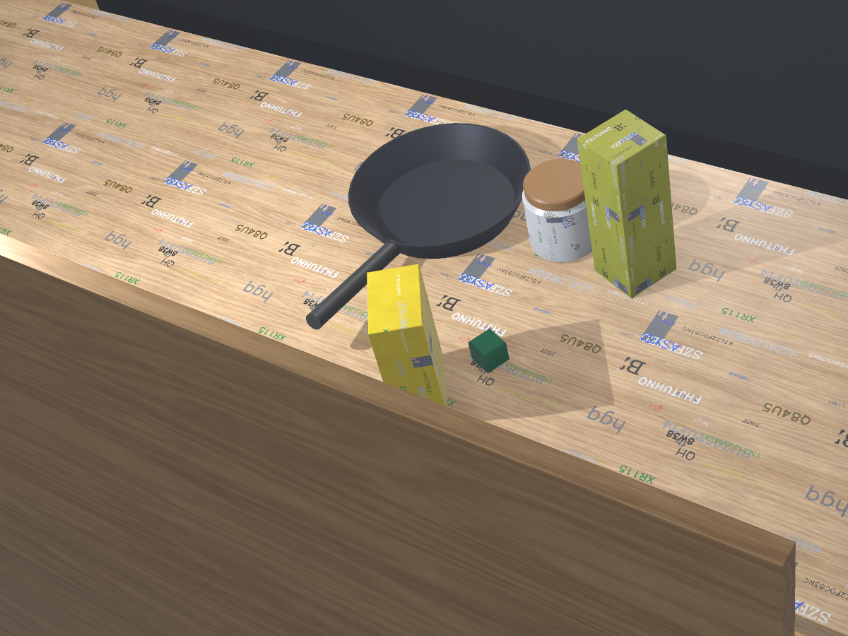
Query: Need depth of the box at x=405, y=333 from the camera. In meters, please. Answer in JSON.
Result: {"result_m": 1.45}
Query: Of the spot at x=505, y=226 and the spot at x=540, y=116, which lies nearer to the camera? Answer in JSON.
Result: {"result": "spot at x=505, y=226"}
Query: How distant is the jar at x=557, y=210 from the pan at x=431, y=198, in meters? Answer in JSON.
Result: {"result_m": 0.24}
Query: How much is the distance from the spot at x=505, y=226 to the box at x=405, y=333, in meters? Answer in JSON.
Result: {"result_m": 0.35}
